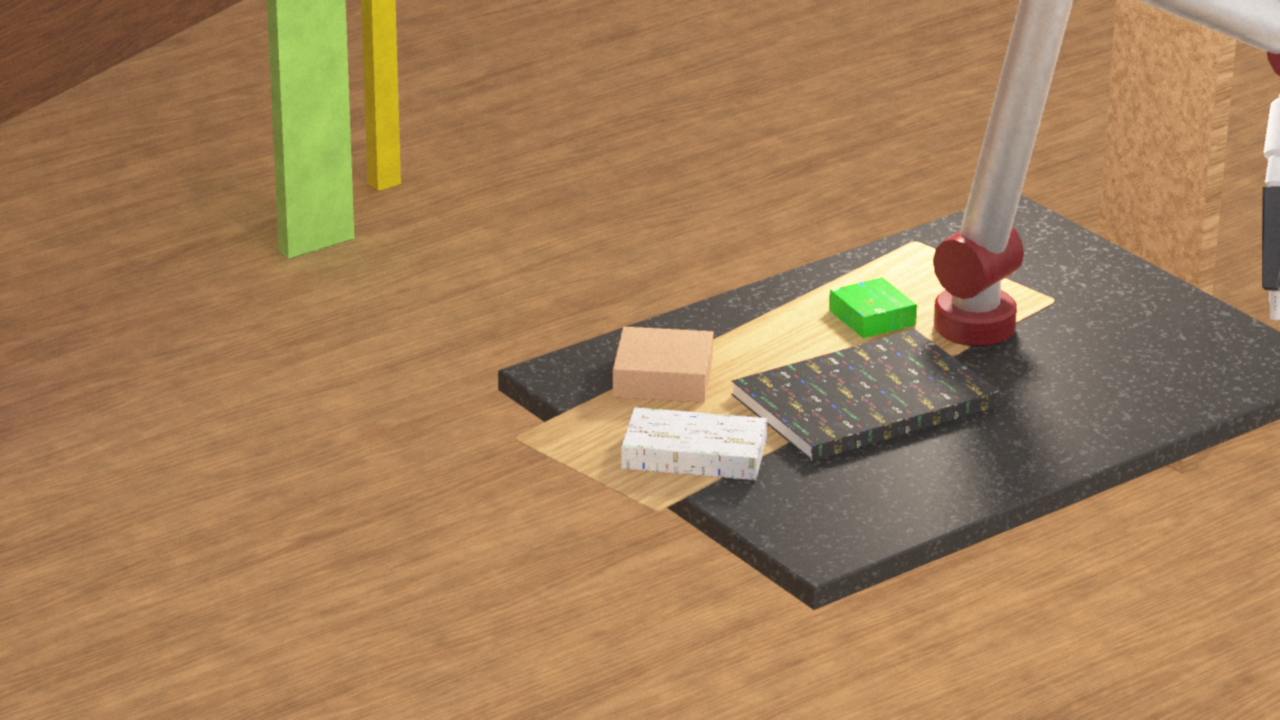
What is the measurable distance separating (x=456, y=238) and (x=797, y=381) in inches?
83.78

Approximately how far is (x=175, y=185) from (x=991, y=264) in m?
2.48

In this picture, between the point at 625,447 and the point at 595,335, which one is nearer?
the point at 625,447

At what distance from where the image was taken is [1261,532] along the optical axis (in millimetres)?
5104

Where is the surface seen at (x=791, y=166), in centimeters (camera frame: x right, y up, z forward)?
(26.4, 33.7, 616.5)

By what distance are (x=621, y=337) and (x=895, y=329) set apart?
32.2 centimetres

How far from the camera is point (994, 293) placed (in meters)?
3.96

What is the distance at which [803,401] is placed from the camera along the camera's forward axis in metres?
3.81

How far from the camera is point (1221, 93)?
4956 mm

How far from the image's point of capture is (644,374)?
12.587 feet

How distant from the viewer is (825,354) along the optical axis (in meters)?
3.91

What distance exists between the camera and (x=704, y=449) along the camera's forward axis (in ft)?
12.15

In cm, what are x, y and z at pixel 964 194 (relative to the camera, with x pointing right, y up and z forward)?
(55.6, 28.4, 607.1)

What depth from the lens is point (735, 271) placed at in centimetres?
581.4

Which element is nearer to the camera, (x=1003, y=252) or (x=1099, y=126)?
(x=1003, y=252)

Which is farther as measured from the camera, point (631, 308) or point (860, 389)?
point (631, 308)

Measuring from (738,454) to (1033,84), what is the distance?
1.691 ft
